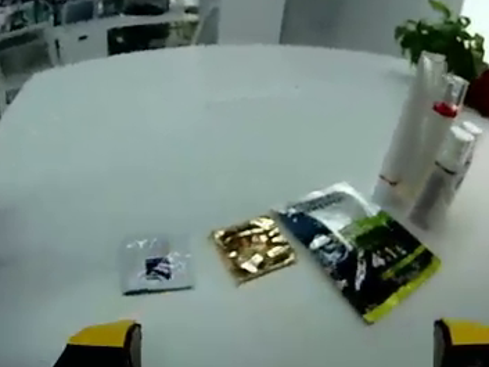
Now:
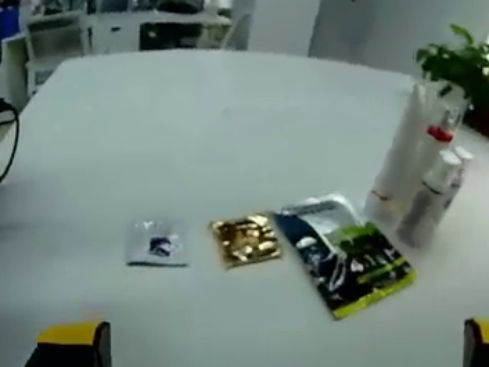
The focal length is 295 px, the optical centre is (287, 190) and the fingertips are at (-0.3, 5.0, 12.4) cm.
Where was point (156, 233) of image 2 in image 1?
[152, 253]
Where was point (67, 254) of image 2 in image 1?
[58, 287]
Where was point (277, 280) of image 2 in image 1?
[295, 288]
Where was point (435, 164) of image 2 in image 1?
[444, 142]
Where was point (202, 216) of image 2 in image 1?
[201, 226]
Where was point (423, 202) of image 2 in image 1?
[437, 184]
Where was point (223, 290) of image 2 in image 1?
[236, 308]
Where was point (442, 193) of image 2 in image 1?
[456, 172]
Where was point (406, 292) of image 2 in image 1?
[433, 282]
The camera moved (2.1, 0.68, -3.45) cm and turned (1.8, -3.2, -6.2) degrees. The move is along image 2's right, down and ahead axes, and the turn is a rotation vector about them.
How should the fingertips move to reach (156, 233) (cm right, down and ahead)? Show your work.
Same point in image 1: (152, 253)
Lens distortion: large, but it has little effect on this depth
With the camera's turn undone = (152, 253) rotated by (-1.8, 3.2, 6.2) degrees = (164, 247)
Disparity in y = 247 - 233 = 14 px
Pixels from centre = 247 - 190 = 57 px
Depth = (focal length * move down - pixels from centre * move ahead) / disparity = (295 * 0.68 - 57 * (-3.45)) / 14 = (200.6 - (-196.65)) / 14 = 397.25 / 14 = 28.4 cm
Right of the camera ~ -13.6 cm
Down from the camera ~ 4.5 cm
From the fingertips = (right, down, depth) - fingertips = (-13.6, 4.5, 28.4) - (-0.3, 5.0, 12.4) = (-13.3, -0.5, 16.0) cm
Between the fingers? no
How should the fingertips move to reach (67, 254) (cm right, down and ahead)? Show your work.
Same point in image 1: (58, 287)
Lens distortion: too large to triangulate
Estimated depth ~ 23.2 cm
Right of the camera ~ -22.3 cm
Down from the camera ~ 6.4 cm
From the fingertips = (right, down, depth) - fingertips = (-22.3, 6.4, 23.2) - (-0.3, 5.0, 12.4) = (-22.0, 1.4, 10.8) cm
Between the fingers? no
